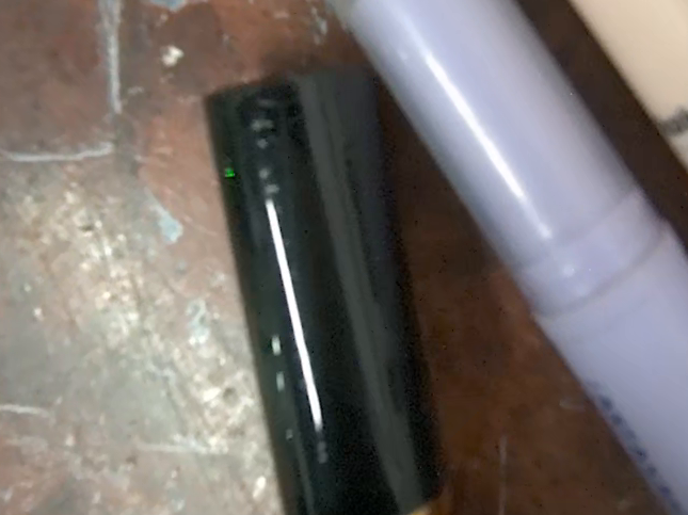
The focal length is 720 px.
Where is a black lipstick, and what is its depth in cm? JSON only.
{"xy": [345, 395], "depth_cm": 8.0}
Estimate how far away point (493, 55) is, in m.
0.076
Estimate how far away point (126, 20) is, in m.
0.096
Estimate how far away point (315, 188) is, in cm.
7.9
